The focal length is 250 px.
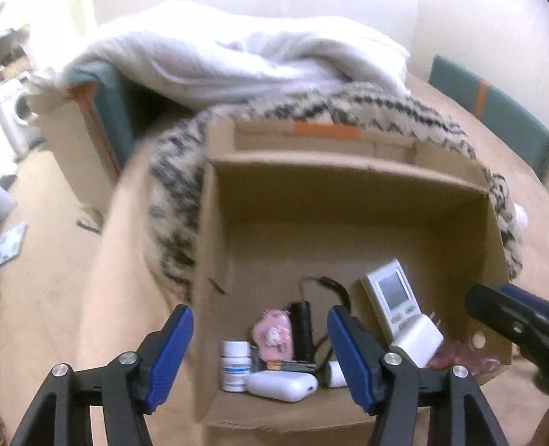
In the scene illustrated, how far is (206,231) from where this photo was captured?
0.164m

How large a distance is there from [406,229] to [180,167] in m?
0.288

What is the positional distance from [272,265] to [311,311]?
0.062 meters

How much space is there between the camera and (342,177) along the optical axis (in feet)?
0.651

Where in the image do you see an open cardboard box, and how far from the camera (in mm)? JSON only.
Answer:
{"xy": [344, 169], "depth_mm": 189}

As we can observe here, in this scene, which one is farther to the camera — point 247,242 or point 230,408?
point 247,242

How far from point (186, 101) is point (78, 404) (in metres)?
0.530

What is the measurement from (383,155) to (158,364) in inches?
15.37

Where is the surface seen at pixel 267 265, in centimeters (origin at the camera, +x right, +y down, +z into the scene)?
(-0.7, 4.4, 25.8)

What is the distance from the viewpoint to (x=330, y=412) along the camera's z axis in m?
0.137

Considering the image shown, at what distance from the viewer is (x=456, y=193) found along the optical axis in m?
0.206

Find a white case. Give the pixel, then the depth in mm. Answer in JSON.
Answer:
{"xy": [283, 386], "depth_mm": 162}

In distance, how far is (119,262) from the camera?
279 millimetres

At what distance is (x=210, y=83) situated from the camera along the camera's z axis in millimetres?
429

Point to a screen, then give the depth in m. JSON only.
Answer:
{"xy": [391, 291], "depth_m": 0.231}

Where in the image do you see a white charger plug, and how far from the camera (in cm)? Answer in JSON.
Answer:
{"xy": [419, 340], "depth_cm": 18.5}

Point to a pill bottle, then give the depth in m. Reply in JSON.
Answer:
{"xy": [235, 366], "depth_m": 0.191}

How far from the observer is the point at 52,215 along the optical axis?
37.48 inches

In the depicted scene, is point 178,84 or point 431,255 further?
point 178,84

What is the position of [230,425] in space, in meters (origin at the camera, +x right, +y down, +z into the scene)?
(-0.025, 0.119, 0.111)

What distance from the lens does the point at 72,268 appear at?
76.5 cm

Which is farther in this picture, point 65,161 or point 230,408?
point 65,161

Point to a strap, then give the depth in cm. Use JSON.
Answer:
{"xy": [345, 293], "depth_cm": 24.8}
